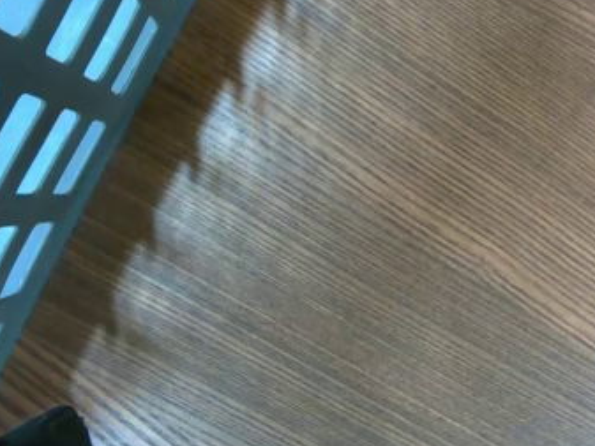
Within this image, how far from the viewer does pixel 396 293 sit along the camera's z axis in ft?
0.760

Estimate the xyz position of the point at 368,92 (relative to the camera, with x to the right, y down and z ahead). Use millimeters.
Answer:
(30, -54, 235)

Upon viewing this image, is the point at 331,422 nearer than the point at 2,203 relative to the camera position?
No

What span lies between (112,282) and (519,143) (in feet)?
0.578

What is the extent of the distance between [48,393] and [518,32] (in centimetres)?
24.3

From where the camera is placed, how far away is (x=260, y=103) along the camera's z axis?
0.240 meters

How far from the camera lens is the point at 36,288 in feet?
0.802

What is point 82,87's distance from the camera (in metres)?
0.194

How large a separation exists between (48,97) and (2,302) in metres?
0.084

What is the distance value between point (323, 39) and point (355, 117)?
1.36 inches

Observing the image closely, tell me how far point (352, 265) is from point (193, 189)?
0.072m

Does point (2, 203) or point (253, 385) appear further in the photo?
point (253, 385)

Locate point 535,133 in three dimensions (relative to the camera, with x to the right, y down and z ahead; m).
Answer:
(0.099, -0.037, 0.226)

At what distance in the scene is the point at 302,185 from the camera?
9.35 inches

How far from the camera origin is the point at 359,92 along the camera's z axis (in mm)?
236

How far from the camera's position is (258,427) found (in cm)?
23.8

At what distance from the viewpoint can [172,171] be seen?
0.244 metres

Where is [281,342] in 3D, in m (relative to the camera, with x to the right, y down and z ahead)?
(-0.006, 0.049, 0.237)

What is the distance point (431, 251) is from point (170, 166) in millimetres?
112

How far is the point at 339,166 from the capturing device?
0.236m

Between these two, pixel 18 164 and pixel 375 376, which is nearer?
pixel 18 164
